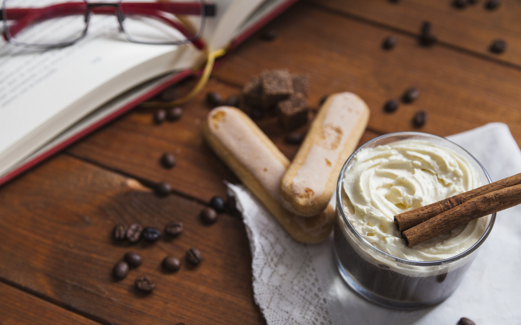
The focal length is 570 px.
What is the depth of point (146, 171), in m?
0.379
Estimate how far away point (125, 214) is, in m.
0.362
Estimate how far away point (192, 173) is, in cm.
37.7
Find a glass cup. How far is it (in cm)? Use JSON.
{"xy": [392, 269], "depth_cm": 28.7}
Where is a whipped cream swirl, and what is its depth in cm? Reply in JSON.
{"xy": [408, 191], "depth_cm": 29.7}
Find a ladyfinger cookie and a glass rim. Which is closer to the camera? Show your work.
Ladyfinger cookie: pixel (260, 169), depth ≈ 34.8 cm
Glass rim: pixel (390, 256), depth ≈ 27.6 cm
Comparison: 27.6 < 34.8
Closer to the camera: glass rim
